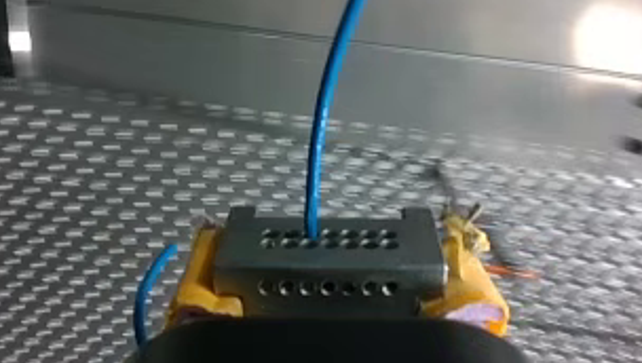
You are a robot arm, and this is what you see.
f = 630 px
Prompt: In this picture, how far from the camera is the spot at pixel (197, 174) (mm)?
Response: ~453 mm

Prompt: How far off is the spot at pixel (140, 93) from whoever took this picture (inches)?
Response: ~17.2 in

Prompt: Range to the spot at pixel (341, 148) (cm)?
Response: ~44.2 cm

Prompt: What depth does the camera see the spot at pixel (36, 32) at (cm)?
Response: ~42.7 cm

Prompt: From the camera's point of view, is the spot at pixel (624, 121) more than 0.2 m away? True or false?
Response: true

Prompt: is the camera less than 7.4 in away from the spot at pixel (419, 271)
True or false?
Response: true

